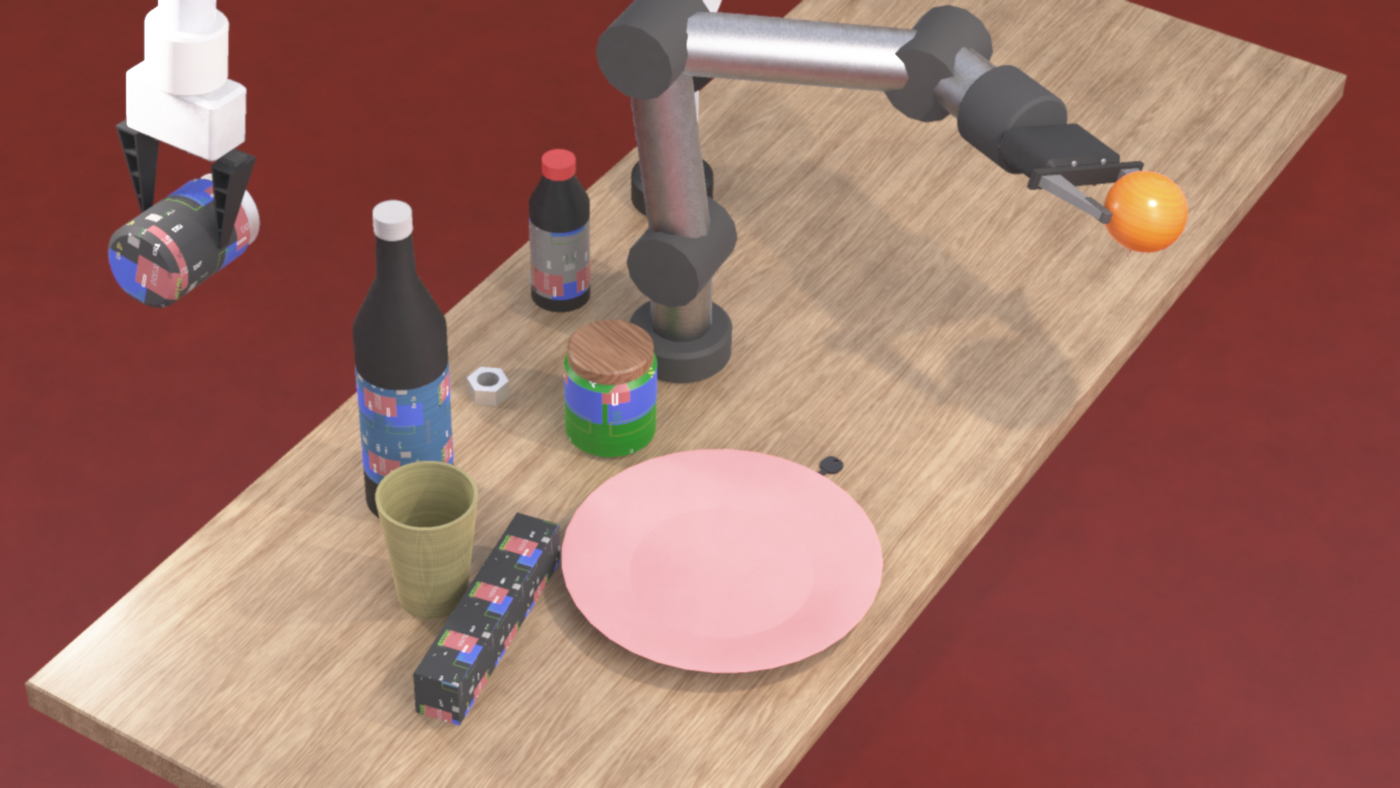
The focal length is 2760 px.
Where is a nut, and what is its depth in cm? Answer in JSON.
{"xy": [482, 389], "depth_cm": 243.0}
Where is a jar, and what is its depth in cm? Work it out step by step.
Pixel: (177, 244)
Edge pixels: (119, 283), (250, 196)
Apparent size = sqrt((250 - 119)^2 + (283 - 196)^2) = 157 px
Actual size: about 14.1 cm
Distance = focal length * actual size / apparent size = 2760 * 14.1 / 157 = 247.9 cm
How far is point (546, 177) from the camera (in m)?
2.462
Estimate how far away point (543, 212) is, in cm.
247.3
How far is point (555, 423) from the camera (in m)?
2.424
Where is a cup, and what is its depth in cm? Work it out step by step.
Pixel: (428, 534)
Edge pixels: (414, 615), (430, 461)
Apparent size = sqrt((430 - 414)^2 + (615 - 461)^2) = 155 px
Actual size: about 12.5 cm
Distance = focal length * actual size / apparent size = 2760 * 12.5 / 155 = 222.6 cm
